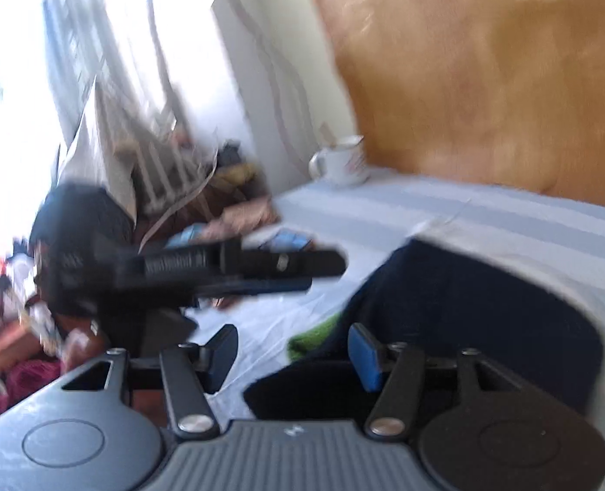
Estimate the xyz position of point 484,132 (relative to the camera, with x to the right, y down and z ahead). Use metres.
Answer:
(0.318, -0.197, 0.475)

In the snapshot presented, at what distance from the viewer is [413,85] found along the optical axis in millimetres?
536

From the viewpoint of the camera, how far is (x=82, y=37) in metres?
1.518

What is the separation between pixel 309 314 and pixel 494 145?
434mm

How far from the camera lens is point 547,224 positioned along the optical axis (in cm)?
32.8

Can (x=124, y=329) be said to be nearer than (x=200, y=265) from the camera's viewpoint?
No

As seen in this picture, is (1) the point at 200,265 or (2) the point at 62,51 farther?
(2) the point at 62,51

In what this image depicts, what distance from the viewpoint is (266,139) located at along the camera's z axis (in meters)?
0.813

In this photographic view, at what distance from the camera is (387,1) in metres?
0.455

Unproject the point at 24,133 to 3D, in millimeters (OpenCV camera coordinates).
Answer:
(-1749, -731, 1387)

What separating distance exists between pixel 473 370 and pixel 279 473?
2.31 inches

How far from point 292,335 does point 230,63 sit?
692 mm

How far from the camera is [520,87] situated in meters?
0.378

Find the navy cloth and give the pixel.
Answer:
(473, 314)

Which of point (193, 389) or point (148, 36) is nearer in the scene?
point (193, 389)

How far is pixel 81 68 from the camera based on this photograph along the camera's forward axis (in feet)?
5.160

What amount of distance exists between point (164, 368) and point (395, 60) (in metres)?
0.634

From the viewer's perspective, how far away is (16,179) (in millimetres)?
1385
